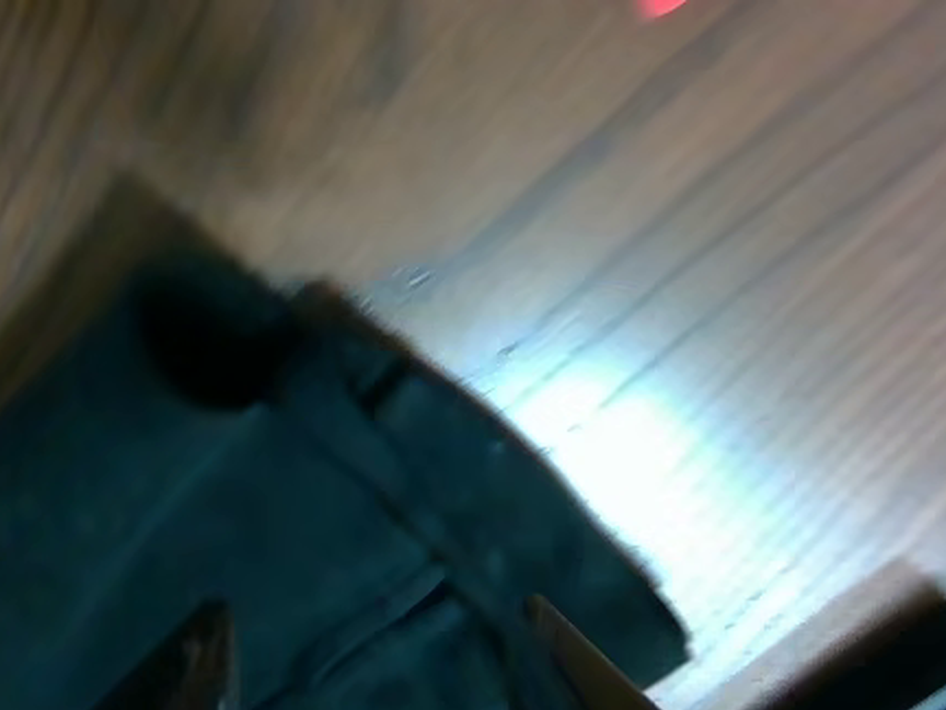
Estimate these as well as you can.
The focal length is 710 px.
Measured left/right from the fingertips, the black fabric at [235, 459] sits 3.4 cm left.
